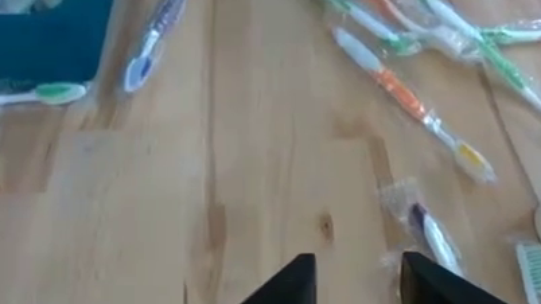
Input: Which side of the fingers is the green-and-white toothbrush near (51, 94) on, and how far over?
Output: 7.8 in to the left.
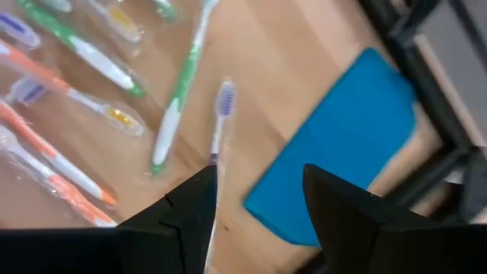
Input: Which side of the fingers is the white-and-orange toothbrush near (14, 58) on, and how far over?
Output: 7.6 in to the left.
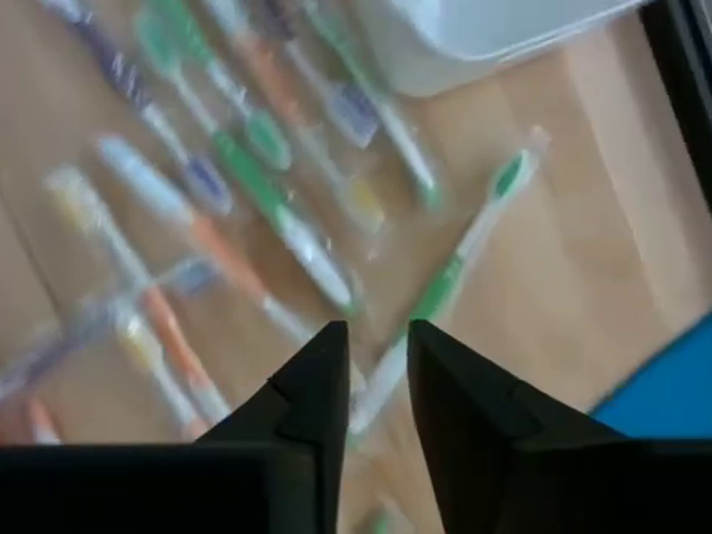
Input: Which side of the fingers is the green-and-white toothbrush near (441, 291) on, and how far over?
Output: 1.7 in to the right.
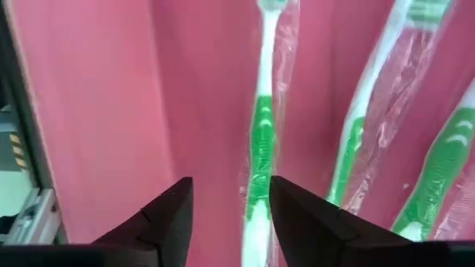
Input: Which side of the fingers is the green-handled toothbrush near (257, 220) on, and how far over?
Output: 0.5 in to the right.
